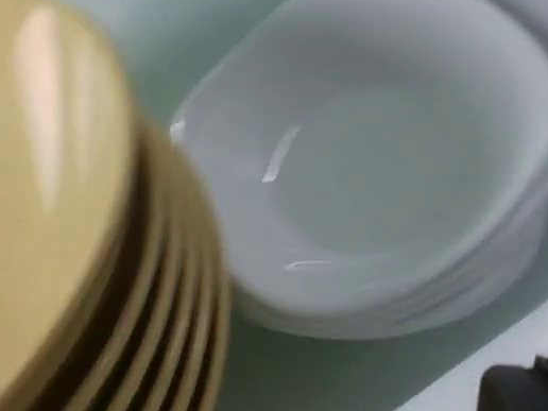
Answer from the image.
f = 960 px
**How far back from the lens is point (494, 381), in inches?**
4.5 inches

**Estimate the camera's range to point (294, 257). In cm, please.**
32.5 centimetres

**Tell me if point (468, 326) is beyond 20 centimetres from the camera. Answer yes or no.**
yes

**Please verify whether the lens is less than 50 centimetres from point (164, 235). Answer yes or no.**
yes

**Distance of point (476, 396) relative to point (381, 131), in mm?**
180 millimetres

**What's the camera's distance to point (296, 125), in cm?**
34.5 centimetres

